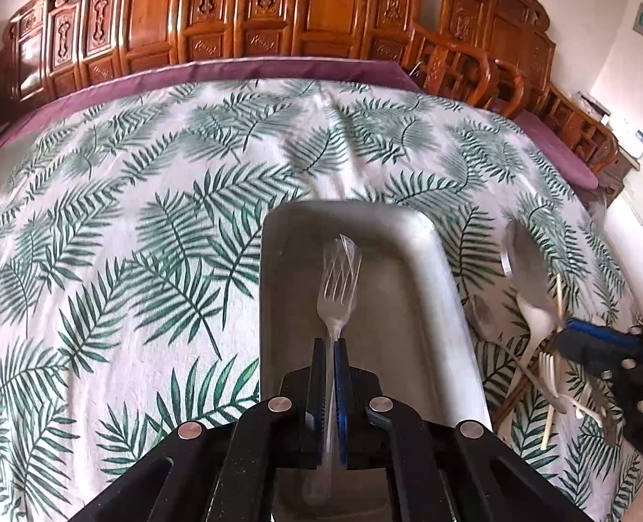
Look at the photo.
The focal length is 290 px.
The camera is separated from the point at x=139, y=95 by 15.8 in.
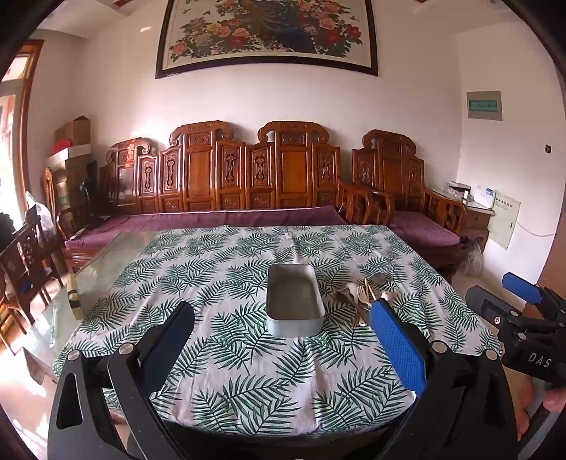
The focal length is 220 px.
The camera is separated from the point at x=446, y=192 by 60.9 in.
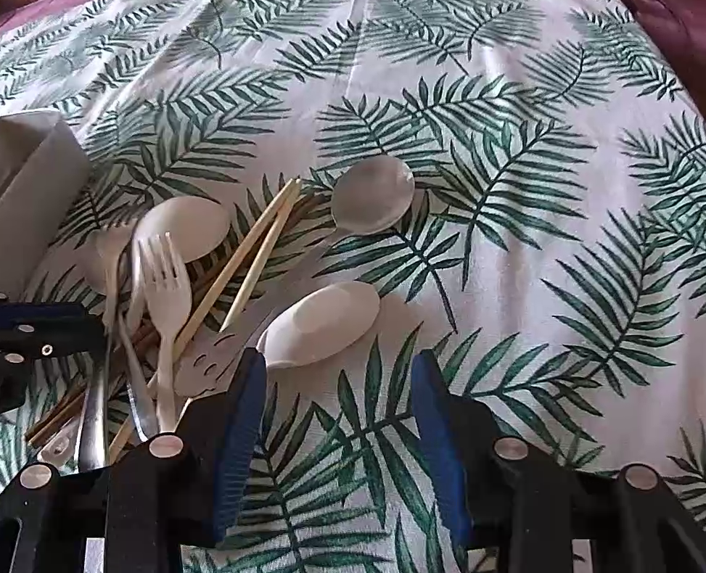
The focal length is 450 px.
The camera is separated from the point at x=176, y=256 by 8.1 in.
